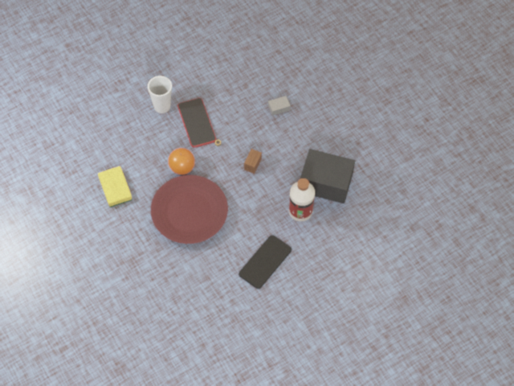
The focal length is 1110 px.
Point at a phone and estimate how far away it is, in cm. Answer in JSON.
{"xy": [265, 261], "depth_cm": 289.6}
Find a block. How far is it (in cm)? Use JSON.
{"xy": [279, 105], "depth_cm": 310.8}
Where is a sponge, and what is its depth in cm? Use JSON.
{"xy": [115, 186], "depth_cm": 297.7}
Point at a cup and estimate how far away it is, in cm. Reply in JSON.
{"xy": [161, 93], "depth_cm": 311.5}
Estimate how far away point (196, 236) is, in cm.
292.3
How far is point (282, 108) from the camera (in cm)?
310.4
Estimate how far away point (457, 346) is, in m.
2.798
